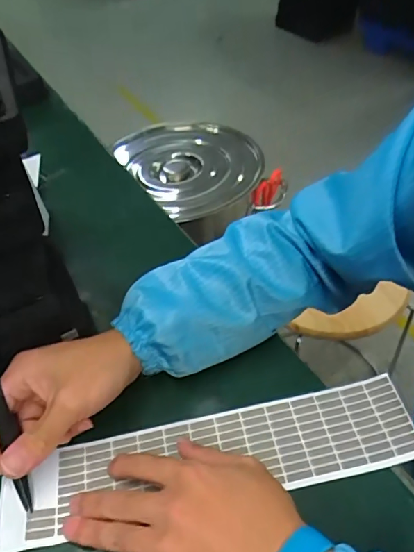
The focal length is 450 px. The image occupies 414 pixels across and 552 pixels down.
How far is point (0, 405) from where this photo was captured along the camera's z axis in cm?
33.1

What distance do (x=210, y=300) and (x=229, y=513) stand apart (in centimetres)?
16.2

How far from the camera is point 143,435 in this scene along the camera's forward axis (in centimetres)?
36.6

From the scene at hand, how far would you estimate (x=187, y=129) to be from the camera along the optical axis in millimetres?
1222

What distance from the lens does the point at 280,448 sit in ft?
1.156

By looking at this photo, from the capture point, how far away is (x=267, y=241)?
1.333 feet

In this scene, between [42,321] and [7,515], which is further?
[42,321]

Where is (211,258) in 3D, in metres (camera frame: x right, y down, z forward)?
(0.004, -0.015, 0.393)

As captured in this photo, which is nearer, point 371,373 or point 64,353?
point 64,353

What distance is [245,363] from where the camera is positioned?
404 millimetres

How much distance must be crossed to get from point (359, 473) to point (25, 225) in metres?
0.303

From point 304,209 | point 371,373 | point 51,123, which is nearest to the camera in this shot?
point 304,209

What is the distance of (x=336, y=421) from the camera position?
36.3 cm

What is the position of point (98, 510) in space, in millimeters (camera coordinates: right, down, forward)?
(-75, 163, 313)

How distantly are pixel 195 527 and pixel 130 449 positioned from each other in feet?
0.366

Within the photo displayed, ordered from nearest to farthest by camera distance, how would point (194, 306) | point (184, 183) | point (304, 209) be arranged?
point (194, 306) → point (304, 209) → point (184, 183)

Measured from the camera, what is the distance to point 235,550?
0.253 m

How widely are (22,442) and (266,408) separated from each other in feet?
0.614

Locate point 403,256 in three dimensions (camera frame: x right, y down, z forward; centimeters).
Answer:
(15.4, -1.5, 35.4)

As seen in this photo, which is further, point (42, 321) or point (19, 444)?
point (42, 321)

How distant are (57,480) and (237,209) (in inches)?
29.18

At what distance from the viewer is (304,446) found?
352 mm

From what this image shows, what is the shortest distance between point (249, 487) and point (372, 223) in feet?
0.677
